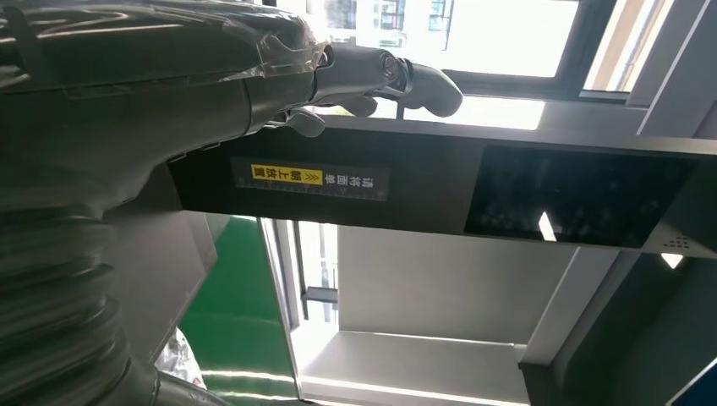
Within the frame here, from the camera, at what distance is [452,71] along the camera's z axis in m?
1.704
